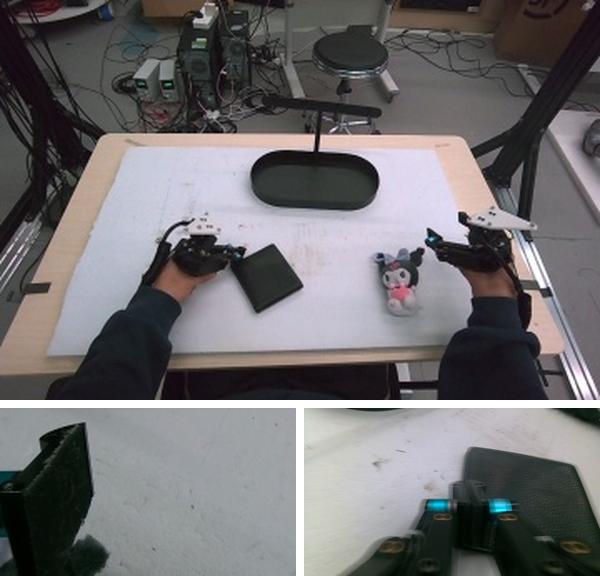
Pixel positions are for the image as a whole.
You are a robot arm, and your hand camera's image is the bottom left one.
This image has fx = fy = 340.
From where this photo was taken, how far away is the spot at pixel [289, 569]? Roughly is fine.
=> 19 cm
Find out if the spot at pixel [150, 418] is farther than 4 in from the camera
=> Yes
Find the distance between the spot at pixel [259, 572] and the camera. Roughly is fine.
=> 18 cm
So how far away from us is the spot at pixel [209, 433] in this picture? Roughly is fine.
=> 25 cm
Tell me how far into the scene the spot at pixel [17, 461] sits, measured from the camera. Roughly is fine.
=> 22 cm
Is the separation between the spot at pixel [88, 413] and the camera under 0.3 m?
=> Yes
